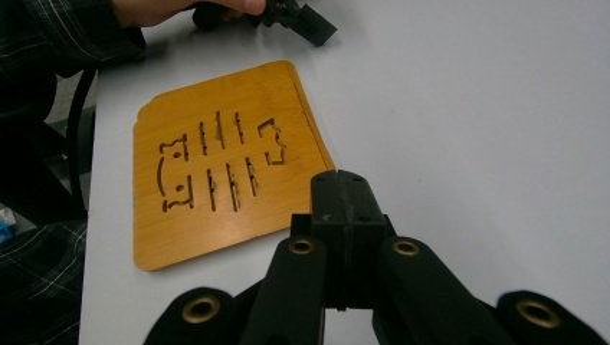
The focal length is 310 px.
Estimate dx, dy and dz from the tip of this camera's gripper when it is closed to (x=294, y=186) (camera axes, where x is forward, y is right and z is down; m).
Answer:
(0.108, -0.016, 0.003)

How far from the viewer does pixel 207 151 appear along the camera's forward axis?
0.244 m

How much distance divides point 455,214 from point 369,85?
133 millimetres

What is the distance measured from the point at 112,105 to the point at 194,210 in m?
0.166

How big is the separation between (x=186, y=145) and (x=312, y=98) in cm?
11.5

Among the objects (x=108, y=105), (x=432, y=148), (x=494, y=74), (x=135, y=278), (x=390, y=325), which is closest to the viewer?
(x=390, y=325)

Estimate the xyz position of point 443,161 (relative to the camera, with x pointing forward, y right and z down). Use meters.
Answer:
(0.228, 0.102, -0.008)

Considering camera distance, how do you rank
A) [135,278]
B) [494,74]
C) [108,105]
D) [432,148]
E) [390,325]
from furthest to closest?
[108,105], [494,74], [432,148], [135,278], [390,325]

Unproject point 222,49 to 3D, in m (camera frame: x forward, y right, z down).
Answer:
(0.326, -0.086, -0.129)

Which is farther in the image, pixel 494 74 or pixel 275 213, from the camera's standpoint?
pixel 494 74

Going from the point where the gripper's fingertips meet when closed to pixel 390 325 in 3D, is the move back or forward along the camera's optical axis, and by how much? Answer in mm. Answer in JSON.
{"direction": "back", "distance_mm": 47}

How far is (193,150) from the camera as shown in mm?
246

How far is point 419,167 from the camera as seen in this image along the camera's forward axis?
0.228 m

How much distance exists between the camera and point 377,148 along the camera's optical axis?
24.1cm

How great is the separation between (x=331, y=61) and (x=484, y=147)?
0.154 meters

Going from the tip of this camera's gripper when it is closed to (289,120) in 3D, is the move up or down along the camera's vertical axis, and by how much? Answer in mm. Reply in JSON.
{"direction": "up", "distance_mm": 49}

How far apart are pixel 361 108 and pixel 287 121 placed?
0.065 meters

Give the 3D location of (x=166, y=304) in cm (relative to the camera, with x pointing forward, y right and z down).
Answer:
(20.0, -8.9, 8.5)

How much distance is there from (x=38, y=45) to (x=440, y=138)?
33.9 centimetres

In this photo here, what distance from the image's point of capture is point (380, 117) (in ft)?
0.841

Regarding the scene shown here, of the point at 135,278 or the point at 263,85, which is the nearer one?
the point at 135,278

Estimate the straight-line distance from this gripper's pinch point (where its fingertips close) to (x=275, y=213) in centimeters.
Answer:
10.5

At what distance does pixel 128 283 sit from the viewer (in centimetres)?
20.9

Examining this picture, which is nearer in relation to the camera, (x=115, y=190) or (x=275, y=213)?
(x=275, y=213)

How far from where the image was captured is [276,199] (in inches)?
8.51

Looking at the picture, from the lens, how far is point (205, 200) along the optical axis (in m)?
0.221

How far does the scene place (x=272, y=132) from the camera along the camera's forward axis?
24.6 cm
